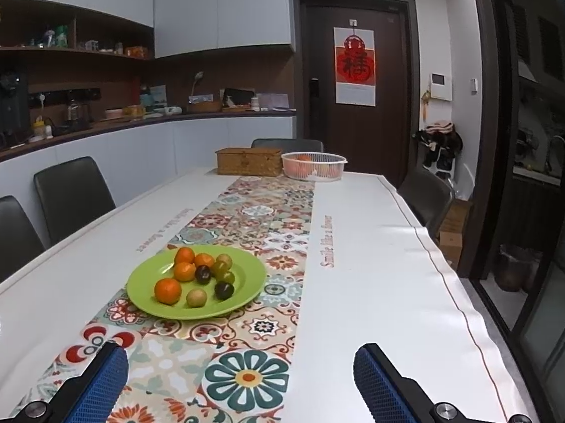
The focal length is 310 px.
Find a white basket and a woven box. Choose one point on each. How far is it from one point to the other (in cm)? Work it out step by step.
White basket: at (314, 165), depth: about 106.7 cm
Woven box: at (249, 161), depth: about 117.0 cm
Offset across the image: about 23.7 cm
Depth offset = 117.0 - 106.7 = 10.3 cm
Total distance = sqrt(offset across the image^2 + depth offset^2) = sqrt(23.7^2 + 10.3^2) = 25.8 cm
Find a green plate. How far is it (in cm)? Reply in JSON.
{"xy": [247, 285], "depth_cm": 45.7}
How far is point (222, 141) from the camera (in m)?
2.09
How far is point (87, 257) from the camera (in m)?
0.60
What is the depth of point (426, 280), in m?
0.47
